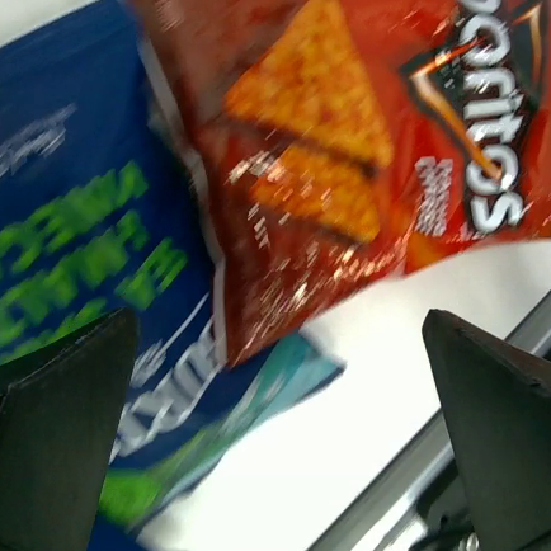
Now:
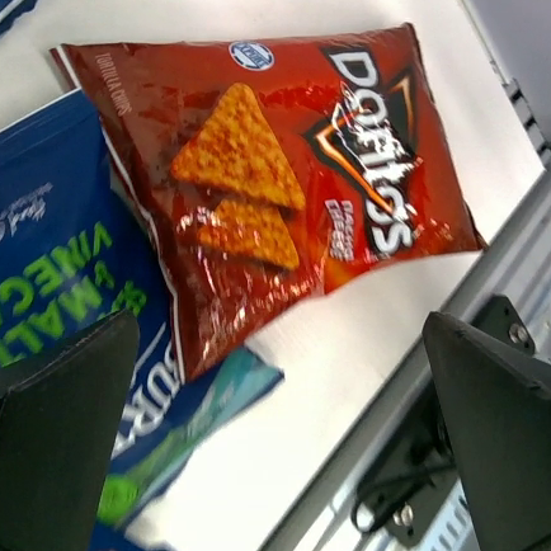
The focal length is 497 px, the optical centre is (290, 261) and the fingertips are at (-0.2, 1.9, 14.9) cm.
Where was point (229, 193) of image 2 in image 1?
[297, 139]
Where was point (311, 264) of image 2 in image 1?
[391, 238]
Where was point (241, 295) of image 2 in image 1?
[301, 269]
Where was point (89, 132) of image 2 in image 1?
[124, 48]
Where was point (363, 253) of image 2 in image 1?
[458, 229]
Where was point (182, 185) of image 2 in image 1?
[238, 124]
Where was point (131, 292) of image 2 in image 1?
[166, 253]
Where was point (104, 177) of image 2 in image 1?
[141, 106]
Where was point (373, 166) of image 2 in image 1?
[483, 119]
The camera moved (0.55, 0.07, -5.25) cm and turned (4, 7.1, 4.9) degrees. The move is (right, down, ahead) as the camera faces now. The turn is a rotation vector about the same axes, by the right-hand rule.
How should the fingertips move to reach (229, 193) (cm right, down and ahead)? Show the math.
Match in image 1: (297, 139)
Lens distortion: small
Without the rotation = (297, 139) rotated by (-4, -7.1, -4.9) degrees = (227, 177)
Shift in y = 177 - 193 = -16 px
Pixels from centre = 177 - 261 = -84 px
Depth = (focal length · move down - pixels from centre · move ahead) / shift = (497 · 0.07 - (-84) · (-5.25)) / (-16) = (34.79 - 441) / (-16) = -406.21 / (-16) = 25.4 cm
Right of the camera = (x - centre x) · depth / focal length = (229 - 290) · 25.4 / 497 = -3.1 cm
Down from the camera = (y - centre y) · depth / focal length = (193 - 261) · 25.4 / 497 = -3.5 cm
Offset = (right, down, depth) - fingertips = (-3.1, -3.5, 25.4) - (-0.2, 1.9, 14.9) = (-2.9, -5.4, 10.5) cm
If I closed now, would that point be between the fingertips? no
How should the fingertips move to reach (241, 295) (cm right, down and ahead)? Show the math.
Match in image 1: (301, 269)
Lens distortion: small
Without the rotation = (301, 269) rotated by (-4, -7.1, -4.9) degrees = (241, 306)
Shift in y = 306 - 295 = 11 px
Pixels from centre = 306 - 261 = 45 px
Depth = (focal length · move down - pixels from centre · move ahead) / shift = (497 · 0.07 - 45 · (-5.25)) / 11 = (34.79 - (-236.25)) / 11 = 271.04 / 11 = 24.6 cm
Right of the camera = (x - centre x) · depth / focal length = (241 - 290) · 24.6 / 497 = -2.4 cm
Down from the camera = (y - centre y) · depth / focal length = (295 - 261) · 24.6 / 497 = 1.7 cm
Offset = (right, down, depth) - fingertips = (-2.4, 1.7, 24.6) - (-0.2, 1.9, 14.9) = (-2.2, -0.2, 9.7) cm
If I closed now, would that point be between the fingertips? no
